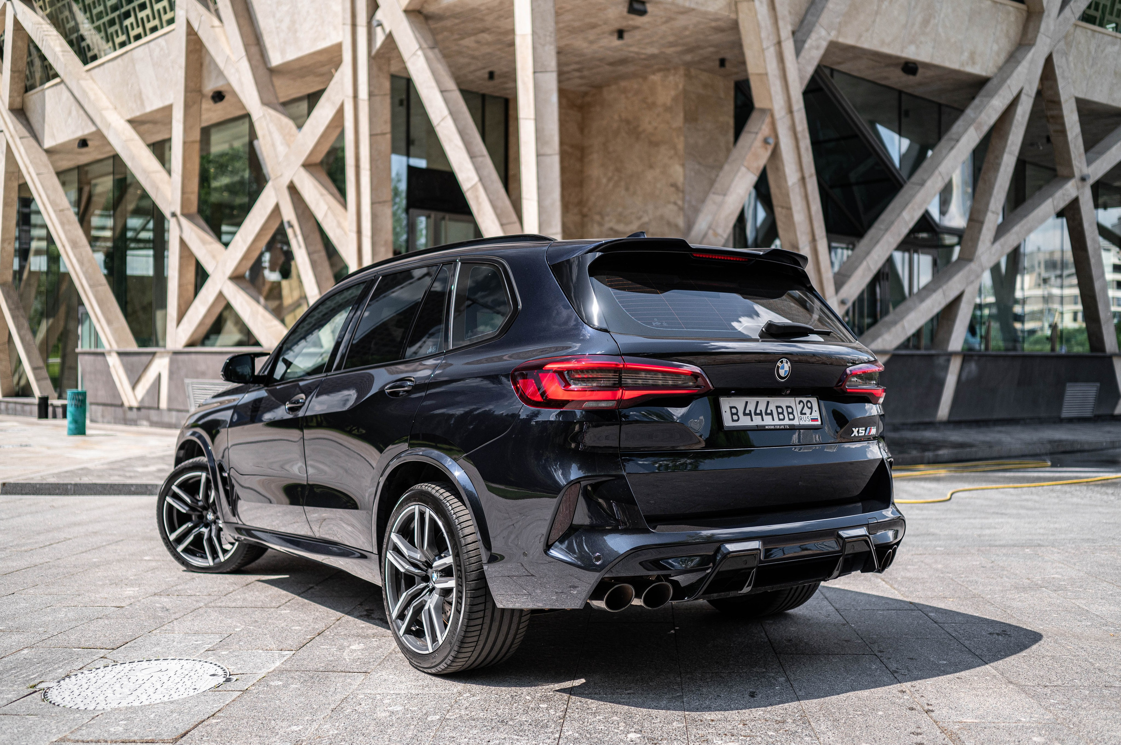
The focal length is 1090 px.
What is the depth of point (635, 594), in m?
3.651
